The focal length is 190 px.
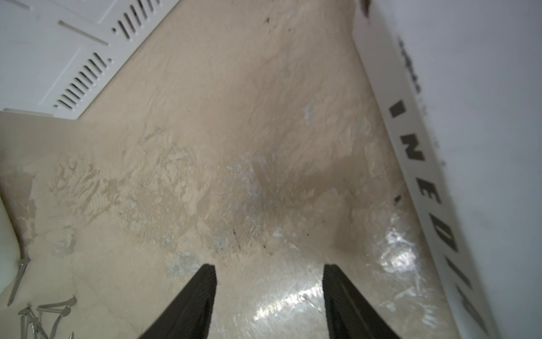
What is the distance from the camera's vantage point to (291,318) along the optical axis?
121 millimetres

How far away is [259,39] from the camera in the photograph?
0.113m

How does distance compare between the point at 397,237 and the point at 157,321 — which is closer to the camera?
the point at 157,321

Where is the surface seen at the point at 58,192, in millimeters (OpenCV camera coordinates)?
(-209, 21, 187)

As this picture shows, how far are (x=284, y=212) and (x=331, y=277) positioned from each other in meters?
0.041

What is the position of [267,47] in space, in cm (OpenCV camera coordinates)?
(-0.2, -6.6, 11.2)

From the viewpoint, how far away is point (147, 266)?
6.16 inches

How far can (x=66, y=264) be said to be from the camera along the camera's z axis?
193mm

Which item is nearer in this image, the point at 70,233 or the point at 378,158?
the point at 378,158

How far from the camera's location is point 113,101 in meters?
0.154

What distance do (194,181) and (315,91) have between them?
9.6cm

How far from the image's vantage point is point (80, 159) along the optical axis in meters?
0.172

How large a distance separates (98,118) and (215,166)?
120 millimetres

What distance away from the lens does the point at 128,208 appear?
158 mm

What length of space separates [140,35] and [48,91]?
0.250ft

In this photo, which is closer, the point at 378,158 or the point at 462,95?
the point at 462,95

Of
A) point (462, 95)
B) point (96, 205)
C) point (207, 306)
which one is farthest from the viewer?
point (96, 205)

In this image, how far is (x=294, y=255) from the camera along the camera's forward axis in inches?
4.61

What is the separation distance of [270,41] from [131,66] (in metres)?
0.111

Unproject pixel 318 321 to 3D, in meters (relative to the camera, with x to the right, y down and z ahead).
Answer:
(0.028, 0.084, 0.116)

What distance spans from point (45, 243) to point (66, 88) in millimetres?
168

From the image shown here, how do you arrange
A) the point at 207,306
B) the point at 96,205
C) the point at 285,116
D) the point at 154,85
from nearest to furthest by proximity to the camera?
the point at 207,306
the point at 285,116
the point at 154,85
the point at 96,205

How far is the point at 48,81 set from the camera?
12.8 cm
